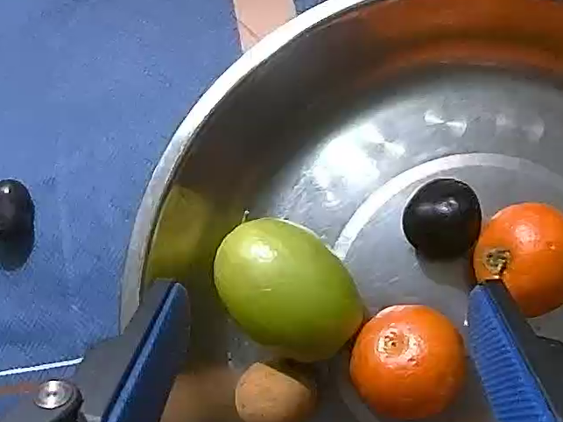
Along the image's vertical axis, the small tan fruit seen at x=275, y=395 is displaced from the dark plum in this direction: down.
If the dark plum were picked up and set down at the small tan fruit seen at x=275, y=395, it would have traveled across the image to the left.
